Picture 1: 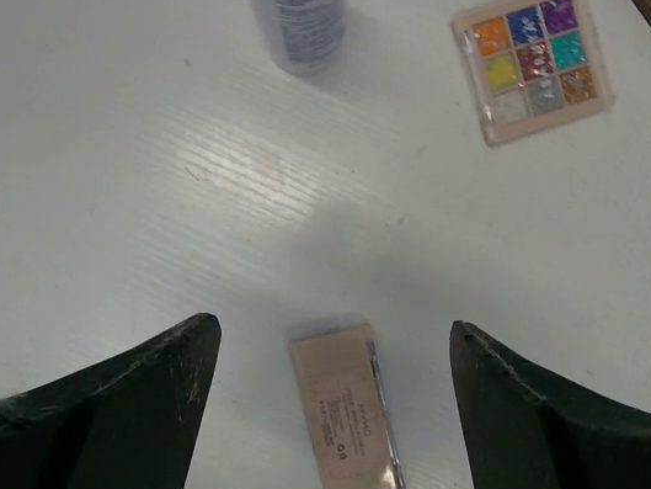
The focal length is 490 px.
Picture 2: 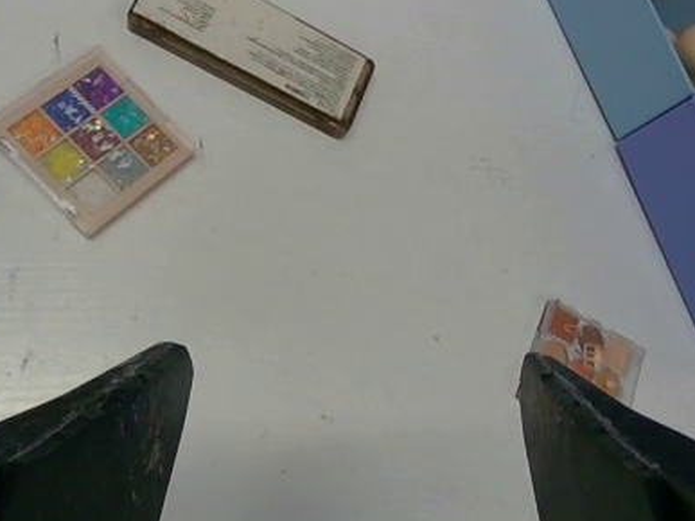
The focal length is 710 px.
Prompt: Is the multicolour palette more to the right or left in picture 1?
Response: right

